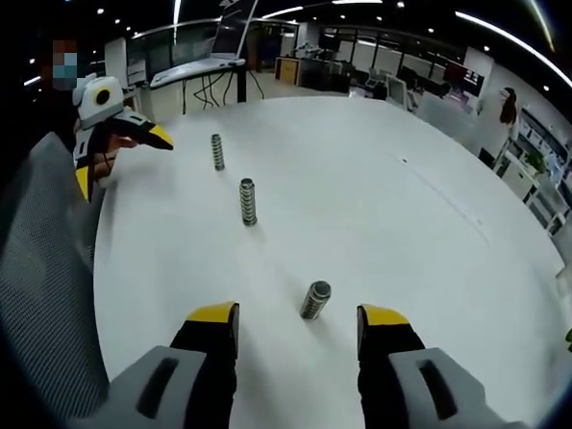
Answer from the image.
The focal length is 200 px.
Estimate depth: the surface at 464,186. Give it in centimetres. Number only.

36.2

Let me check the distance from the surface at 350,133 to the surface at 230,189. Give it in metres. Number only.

0.341

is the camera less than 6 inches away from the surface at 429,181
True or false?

False.

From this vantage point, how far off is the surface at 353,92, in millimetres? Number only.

4414

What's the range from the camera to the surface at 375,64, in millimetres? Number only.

4389

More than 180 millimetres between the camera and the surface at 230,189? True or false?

True.

